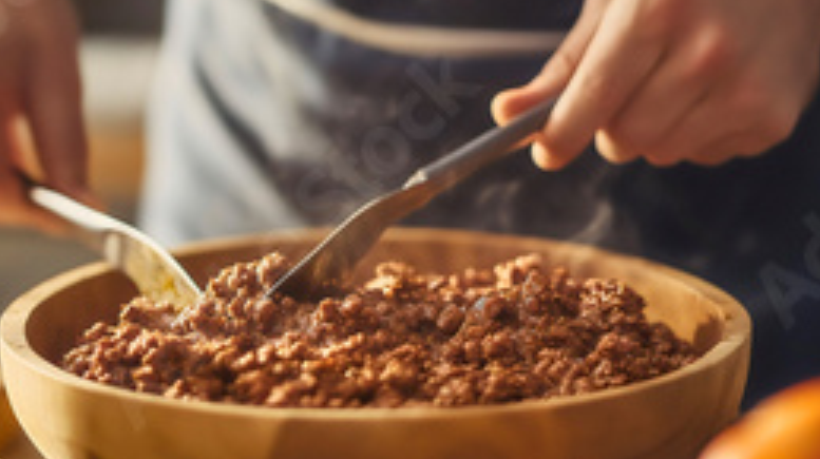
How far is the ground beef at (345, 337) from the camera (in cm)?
93.0
